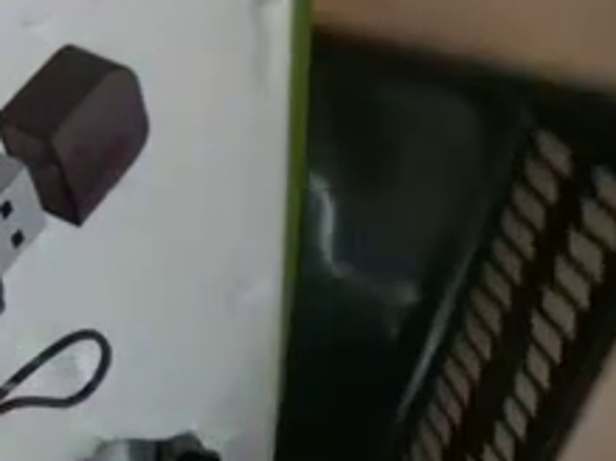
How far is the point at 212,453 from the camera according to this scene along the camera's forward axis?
0.098 meters

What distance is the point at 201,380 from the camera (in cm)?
9.6

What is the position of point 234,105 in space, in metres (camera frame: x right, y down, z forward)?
(-0.007, -0.012, 0.091)

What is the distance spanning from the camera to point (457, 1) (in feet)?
0.708

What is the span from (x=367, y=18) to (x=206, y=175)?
131 millimetres

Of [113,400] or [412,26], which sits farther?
[412,26]

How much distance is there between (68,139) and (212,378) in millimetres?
29

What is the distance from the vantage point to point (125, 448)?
9.7 centimetres

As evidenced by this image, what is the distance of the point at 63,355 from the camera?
0.310ft

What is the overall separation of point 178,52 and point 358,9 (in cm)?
13.0

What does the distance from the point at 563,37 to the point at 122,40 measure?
0.156 meters

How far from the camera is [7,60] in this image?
0.087 meters

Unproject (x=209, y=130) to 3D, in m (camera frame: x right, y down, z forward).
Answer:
(-0.010, -0.010, 0.091)

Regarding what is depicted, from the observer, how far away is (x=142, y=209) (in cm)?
9.2

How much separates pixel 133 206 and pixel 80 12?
1.9 centimetres

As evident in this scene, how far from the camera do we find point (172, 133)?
0.091m

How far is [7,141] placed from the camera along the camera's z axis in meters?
0.089

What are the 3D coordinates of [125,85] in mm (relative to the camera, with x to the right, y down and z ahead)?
(-18, -14, 89)
